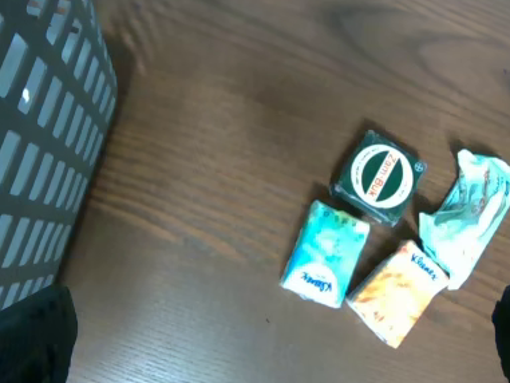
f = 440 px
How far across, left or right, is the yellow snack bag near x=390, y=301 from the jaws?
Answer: Around 8.8 cm to the right.
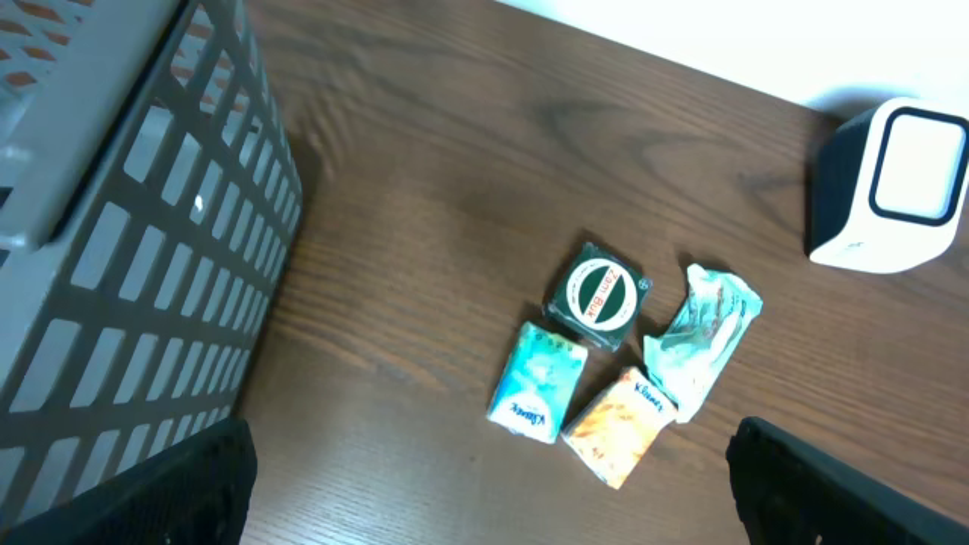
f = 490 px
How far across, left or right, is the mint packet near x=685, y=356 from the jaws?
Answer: Around 14.5 cm to the right.
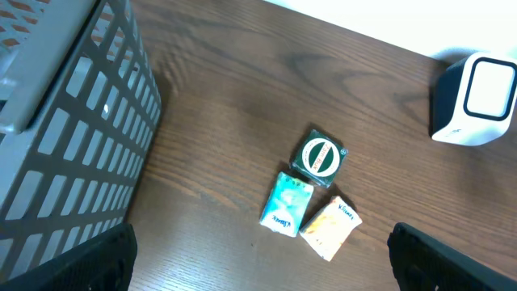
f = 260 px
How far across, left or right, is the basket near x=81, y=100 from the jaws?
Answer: Around 11.3 cm to the left.
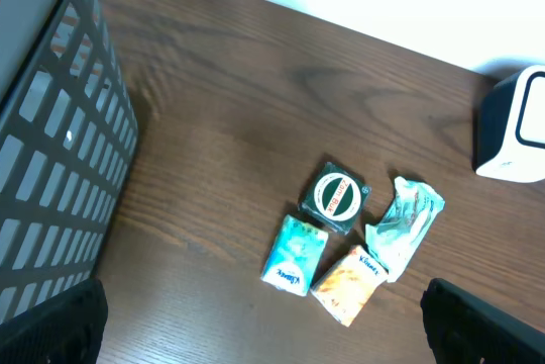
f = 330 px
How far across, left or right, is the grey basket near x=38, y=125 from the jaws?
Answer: Around 11.1 cm to the left.
